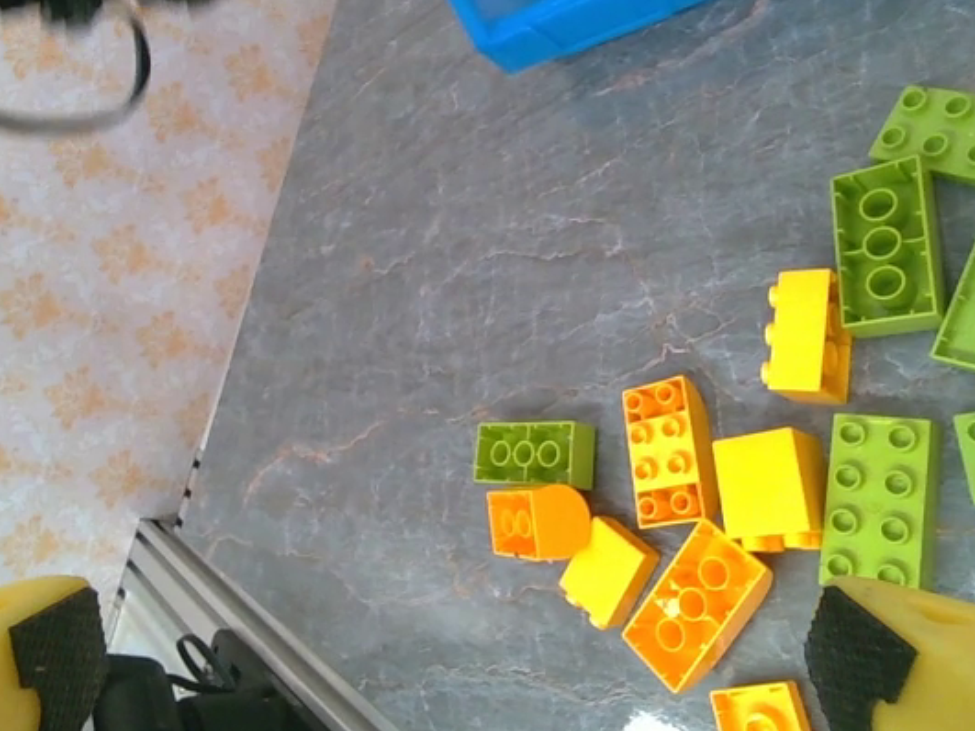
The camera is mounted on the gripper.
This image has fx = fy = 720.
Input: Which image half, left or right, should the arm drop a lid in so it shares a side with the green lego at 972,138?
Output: right
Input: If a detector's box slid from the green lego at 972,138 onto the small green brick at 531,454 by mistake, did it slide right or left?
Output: left
